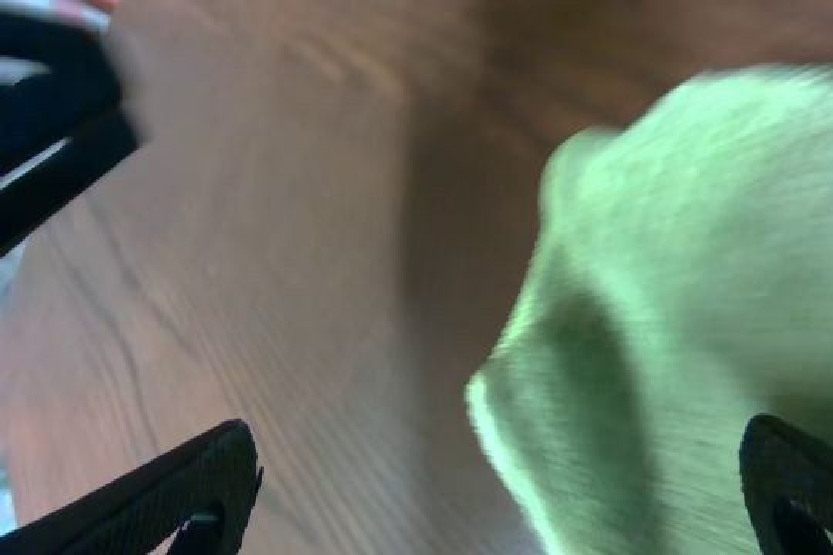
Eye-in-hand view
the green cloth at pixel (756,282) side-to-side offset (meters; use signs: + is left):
-0.069
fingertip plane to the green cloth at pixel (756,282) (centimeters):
4.6
